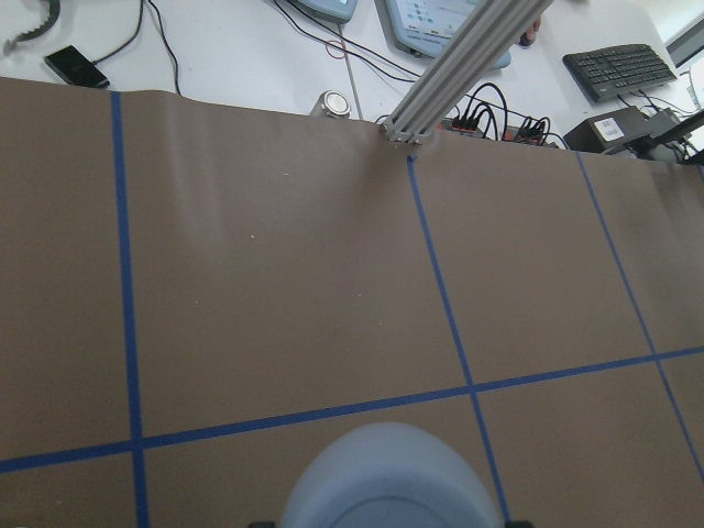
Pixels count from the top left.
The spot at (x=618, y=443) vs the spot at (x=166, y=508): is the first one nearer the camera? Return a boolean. False
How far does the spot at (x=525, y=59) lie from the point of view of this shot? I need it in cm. About 119.2 centimeters
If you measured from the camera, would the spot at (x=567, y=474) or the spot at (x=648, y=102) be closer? The spot at (x=567, y=474)
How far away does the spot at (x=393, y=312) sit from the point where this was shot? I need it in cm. About 63.2 centimeters
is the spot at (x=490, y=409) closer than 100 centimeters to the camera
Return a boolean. True
